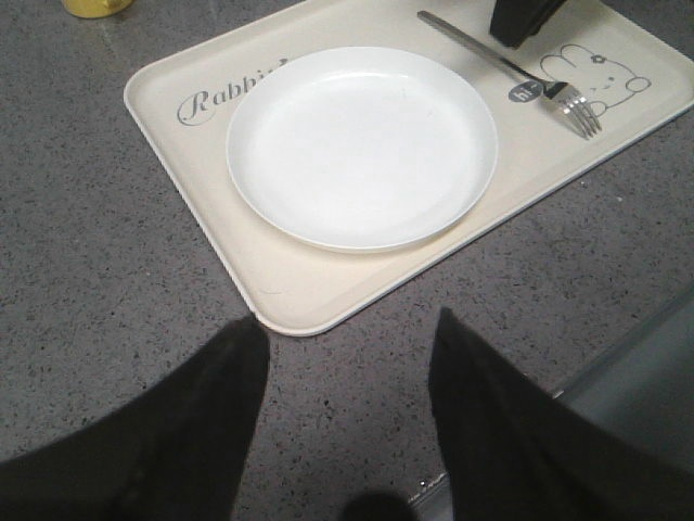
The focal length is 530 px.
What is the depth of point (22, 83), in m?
0.43
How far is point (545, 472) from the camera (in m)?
0.07
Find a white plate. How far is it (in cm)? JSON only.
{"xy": [362, 147], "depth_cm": 37.7}
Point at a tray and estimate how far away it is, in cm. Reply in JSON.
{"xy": [301, 288], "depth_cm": 31.9}
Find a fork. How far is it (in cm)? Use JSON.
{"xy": [562, 92], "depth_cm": 38.9}
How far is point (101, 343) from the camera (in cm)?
30.5
